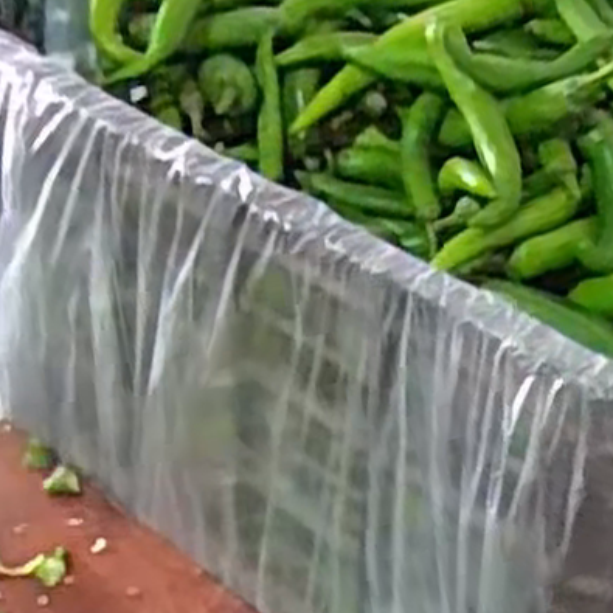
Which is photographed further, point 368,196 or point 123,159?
point 368,196

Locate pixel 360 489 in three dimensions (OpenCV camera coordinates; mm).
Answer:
(25, 82, 545)

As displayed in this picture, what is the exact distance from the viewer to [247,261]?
0.520m

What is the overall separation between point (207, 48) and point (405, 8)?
108mm

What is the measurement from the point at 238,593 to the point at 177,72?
0.273m

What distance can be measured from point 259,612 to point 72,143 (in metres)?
0.257

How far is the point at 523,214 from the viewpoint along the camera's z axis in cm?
56.3

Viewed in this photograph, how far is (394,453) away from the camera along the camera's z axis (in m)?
0.520

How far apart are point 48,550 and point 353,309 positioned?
273 mm

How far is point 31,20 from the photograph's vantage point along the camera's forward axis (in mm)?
664

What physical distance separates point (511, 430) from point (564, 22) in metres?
0.270

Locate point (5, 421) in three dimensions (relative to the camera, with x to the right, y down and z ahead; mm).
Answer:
(-175, 68, 736)

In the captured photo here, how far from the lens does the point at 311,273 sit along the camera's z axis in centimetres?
50.1

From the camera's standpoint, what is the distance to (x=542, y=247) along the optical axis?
1.840 ft

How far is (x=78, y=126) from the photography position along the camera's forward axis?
0.552 metres

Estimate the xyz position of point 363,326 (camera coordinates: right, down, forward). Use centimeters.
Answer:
(2.3, 0.8, 48.9)

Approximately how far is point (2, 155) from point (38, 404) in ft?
0.500

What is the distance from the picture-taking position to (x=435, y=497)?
1.718 ft

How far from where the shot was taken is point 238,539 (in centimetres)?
64.7
